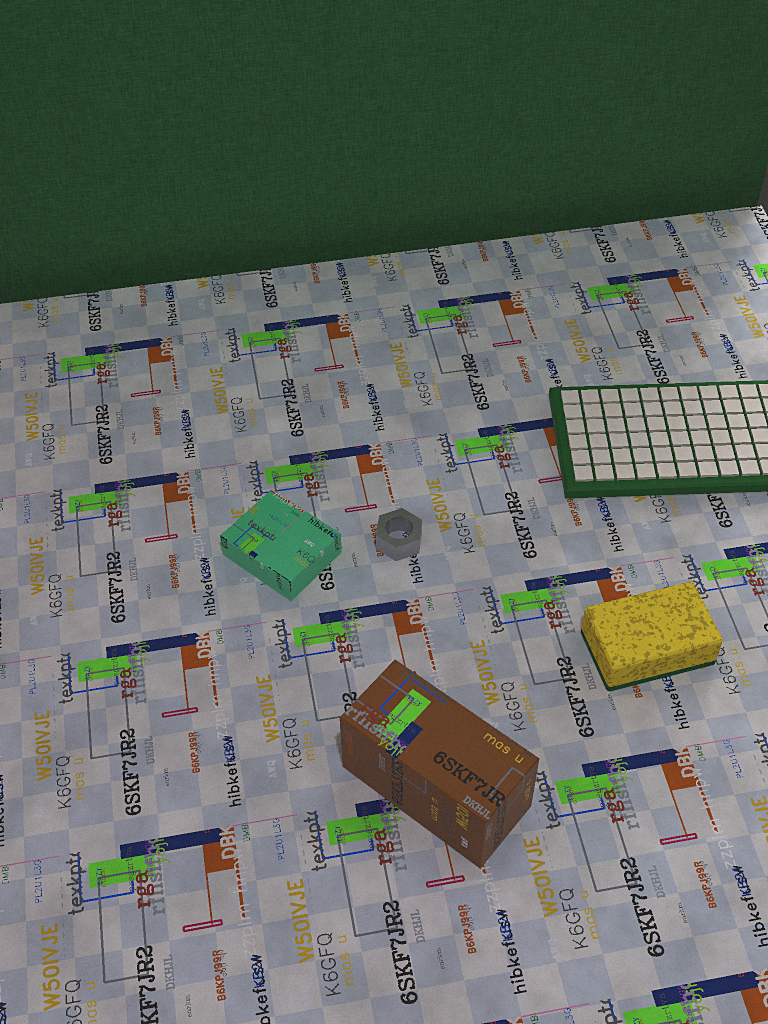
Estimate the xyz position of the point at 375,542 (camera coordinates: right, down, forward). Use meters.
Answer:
(-0.008, 0.027, 1.205)

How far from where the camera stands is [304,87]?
1303 millimetres

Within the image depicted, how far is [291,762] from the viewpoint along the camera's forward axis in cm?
107.0

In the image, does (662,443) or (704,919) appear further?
(662,443)

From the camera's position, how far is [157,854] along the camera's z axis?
1.023 meters

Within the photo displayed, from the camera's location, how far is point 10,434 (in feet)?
4.228

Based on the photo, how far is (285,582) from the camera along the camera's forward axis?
3.768 feet

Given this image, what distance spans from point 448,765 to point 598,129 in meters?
0.741

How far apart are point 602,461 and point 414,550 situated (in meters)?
0.197

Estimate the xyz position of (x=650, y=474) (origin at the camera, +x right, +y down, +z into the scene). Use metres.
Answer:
(0.242, -0.034, 1.230)

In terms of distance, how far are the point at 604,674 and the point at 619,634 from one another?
1.39 inches

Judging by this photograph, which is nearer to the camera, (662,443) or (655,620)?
(655,620)

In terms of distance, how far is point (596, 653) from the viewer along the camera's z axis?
1.112 metres

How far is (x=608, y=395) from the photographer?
1.292 metres

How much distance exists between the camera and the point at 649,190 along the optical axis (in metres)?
1.483

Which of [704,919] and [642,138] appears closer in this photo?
[704,919]

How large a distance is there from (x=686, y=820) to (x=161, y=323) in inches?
28.20

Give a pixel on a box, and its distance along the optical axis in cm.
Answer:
(281, 544), 116.9 cm
